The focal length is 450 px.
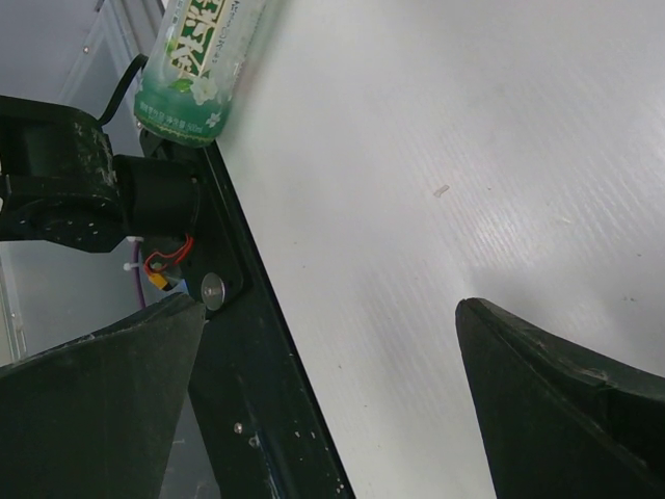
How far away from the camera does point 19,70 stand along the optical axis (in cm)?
52.1

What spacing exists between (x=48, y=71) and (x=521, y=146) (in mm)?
565

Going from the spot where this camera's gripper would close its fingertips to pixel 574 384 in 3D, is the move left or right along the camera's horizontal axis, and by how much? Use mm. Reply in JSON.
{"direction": "right", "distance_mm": 44}

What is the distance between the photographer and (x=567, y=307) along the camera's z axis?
205mm

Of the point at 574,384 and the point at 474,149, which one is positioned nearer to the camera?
the point at 574,384

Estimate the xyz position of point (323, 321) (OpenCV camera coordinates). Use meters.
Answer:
(-0.006, 0.048, 0.299)

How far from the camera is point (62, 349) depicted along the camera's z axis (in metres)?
0.09

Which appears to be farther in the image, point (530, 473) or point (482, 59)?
point (482, 59)

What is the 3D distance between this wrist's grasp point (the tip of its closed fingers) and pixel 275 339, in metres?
0.19

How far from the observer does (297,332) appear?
0.31 metres

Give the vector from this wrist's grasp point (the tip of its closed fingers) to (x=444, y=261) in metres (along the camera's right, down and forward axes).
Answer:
(0.062, -0.011, 0.094)

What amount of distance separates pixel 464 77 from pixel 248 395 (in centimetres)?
26.7

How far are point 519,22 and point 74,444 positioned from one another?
0.24 meters

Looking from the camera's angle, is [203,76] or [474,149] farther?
[203,76]

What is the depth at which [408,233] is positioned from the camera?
0.26 meters

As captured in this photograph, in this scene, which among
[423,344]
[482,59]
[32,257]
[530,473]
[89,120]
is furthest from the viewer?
[32,257]

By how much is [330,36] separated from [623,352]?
0.807 feet

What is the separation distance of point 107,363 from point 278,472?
0.901 ft

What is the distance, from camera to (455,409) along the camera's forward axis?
0.24m

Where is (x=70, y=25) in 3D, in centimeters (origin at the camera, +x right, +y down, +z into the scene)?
(-29.6, -25.3, 50.2)

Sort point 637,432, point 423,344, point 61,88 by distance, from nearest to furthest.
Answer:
point 637,432 → point 423,344 → point 61,88

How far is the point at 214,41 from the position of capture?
0.30 meters

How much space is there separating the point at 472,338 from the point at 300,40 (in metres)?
0.26

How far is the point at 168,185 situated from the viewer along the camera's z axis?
34.3 cm

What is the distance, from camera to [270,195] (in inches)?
13.01

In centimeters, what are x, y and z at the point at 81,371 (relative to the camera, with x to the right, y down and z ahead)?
(-4.6, 2.2, 8.1)

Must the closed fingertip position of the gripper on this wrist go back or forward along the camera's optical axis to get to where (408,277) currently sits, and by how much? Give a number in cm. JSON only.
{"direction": "forward", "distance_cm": 10.8}
